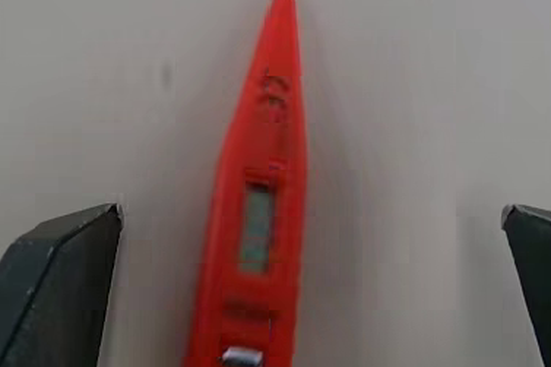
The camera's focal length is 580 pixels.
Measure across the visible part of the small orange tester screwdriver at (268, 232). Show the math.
Physical span ≈ 1.7 cm
Edge pixels: (208, 224), (302, 237)
Span in pixels = √((302 − 208)² + (237 − 224)²) = 95 px
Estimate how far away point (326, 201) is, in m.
0.118
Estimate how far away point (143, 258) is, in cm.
10.4
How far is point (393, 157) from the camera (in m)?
0.127
